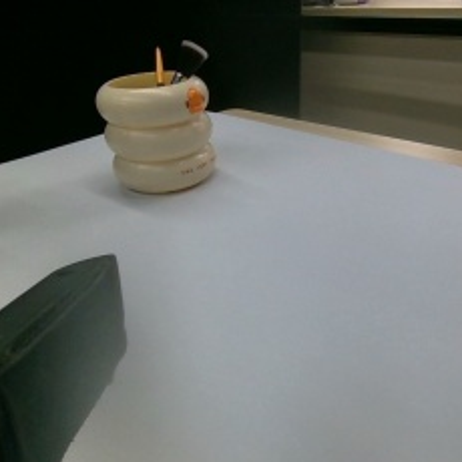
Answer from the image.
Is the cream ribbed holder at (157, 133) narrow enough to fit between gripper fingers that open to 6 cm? No.
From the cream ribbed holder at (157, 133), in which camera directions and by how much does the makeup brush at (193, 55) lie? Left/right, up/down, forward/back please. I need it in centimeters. Right 2.5 cm, then up 8.3 cm, then forward 2.9 cm.
